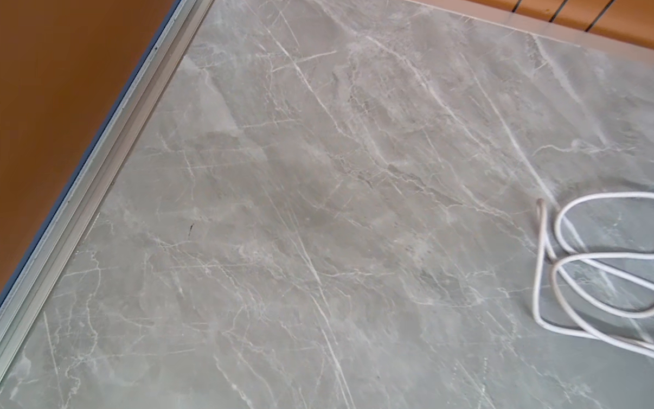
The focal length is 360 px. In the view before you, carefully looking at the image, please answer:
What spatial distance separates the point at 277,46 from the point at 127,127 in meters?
0.155

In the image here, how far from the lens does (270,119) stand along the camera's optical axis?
325 millimetres

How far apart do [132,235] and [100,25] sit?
0.550 feet

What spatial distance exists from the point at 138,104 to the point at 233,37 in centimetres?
10.9

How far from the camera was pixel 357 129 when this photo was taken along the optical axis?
327mm

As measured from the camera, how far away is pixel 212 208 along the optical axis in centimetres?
28.7

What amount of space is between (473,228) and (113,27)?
0.341 meters

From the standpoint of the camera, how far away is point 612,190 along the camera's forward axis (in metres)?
0.323

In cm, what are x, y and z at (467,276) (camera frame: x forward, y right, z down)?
(28.3, 10.3, 5.2)

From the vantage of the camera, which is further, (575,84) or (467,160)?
(575,84)

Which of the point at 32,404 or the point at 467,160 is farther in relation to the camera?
the point at 467,160

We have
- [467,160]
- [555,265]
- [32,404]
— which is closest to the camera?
[32,404]

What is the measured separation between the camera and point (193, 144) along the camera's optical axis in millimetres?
308

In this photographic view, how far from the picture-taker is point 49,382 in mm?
226

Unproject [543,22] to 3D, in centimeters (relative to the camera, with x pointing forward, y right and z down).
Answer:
(41.0, 21.2, -16.7)

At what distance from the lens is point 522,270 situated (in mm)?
289

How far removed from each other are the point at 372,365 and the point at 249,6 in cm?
33.3

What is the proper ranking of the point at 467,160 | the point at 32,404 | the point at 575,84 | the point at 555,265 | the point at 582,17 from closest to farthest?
the point at 32,404 → the point at 555,265 → the point at 467,160 → the point at 575,84 → the point at 582,17

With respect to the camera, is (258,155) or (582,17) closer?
(258,155)

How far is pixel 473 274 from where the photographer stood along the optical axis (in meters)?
0.284

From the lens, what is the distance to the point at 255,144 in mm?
313

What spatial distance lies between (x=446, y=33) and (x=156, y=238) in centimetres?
31.8

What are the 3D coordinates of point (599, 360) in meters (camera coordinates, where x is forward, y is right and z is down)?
(0.268, 0.187, 0.103)
